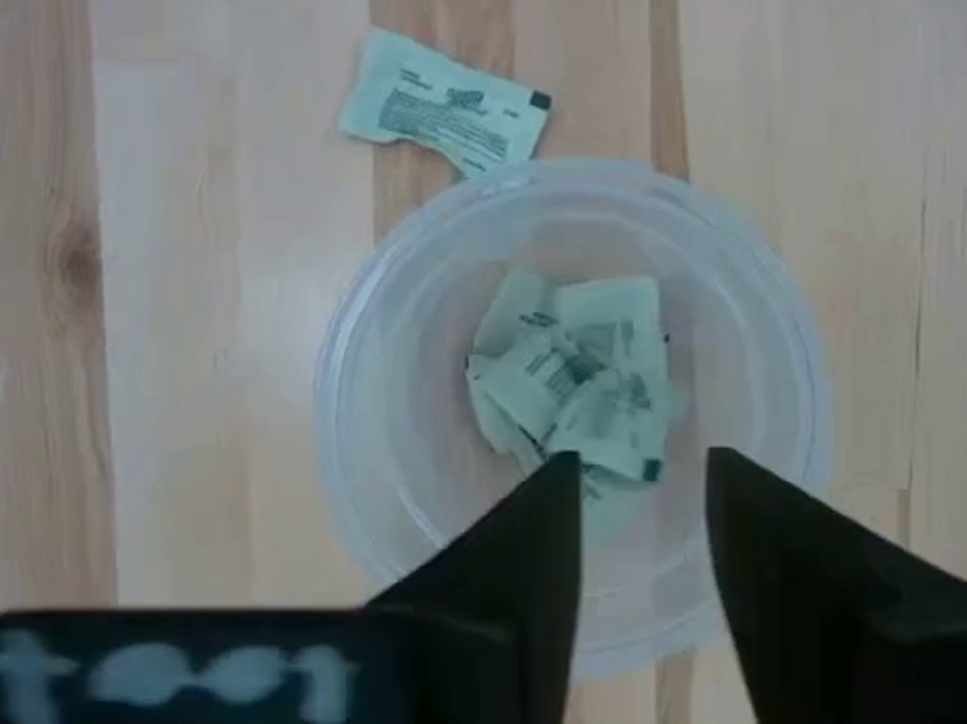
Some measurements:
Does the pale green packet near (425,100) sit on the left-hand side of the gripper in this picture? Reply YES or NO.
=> YES
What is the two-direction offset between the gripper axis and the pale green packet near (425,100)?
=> left 0.063 meters; up 0.059 meters
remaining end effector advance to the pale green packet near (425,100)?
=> around 0.138 meters
